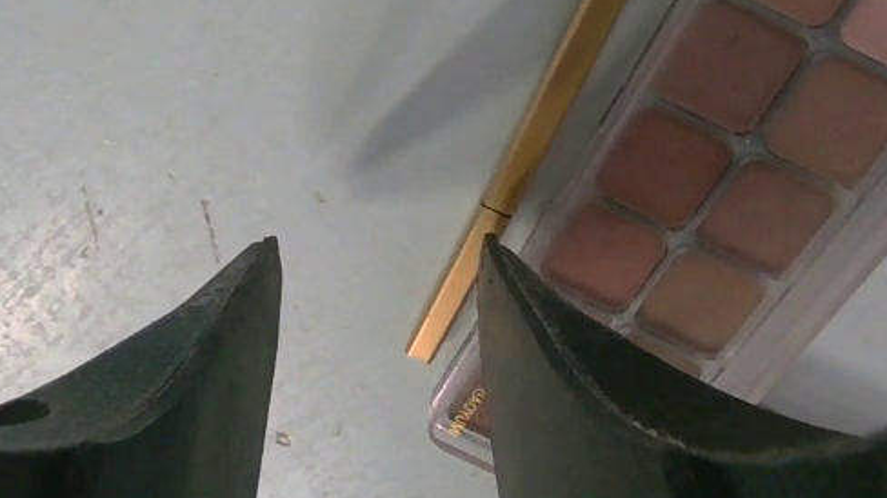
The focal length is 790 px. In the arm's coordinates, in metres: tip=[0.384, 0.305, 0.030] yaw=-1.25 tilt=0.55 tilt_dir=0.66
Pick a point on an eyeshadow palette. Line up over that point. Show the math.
Eyeshadow palette: at (862, 31)
Where the gripper would land: (388, 228)
Gap right in the image ≈ 0.079 m
Gap up in the image ≈ 0.045 m
Image right, in the arm's axes = (cos(yaw), sin(yaw)) = (cos(-1.25), sin(-1.25)) = (0.315, -0.949)
Image up, in the arm's axes = (-sin(yaw), cos(yaw)) = (0.949, 0.315)
Move = gap right × image right + gap up × image up = 0.079 × (0.315, -0.949) + 0.045 × (0.949, 0.315) = (0.068, -0.061) m
Goal = tip + move = (0.384, 0.305) + (0.068, -0.061) = (0.452, 0.244) m
Distance to move = √(0.068² + (-0.061)²) = 0.091 m
Lined up before moving (within 0.02 m)? 0.091 ≥ 0.02, so no
